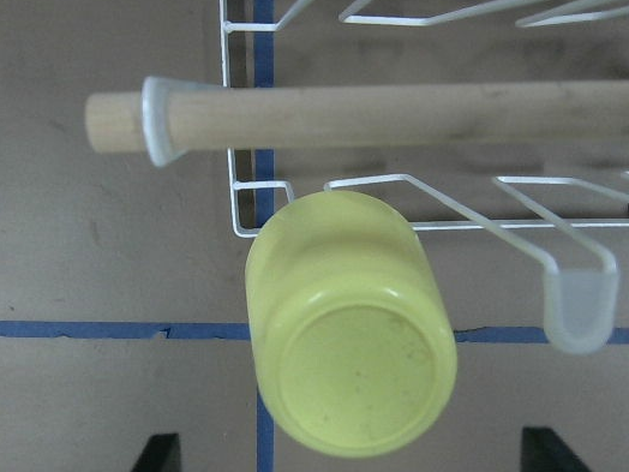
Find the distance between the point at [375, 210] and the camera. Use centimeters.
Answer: 20 cm
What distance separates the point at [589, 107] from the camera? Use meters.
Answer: 0.12 m
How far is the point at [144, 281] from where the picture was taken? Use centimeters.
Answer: 31 cm
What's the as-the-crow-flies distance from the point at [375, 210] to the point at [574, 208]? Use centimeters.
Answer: 16 cm
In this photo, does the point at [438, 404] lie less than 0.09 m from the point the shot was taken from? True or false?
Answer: false
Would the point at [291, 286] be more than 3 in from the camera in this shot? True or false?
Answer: true
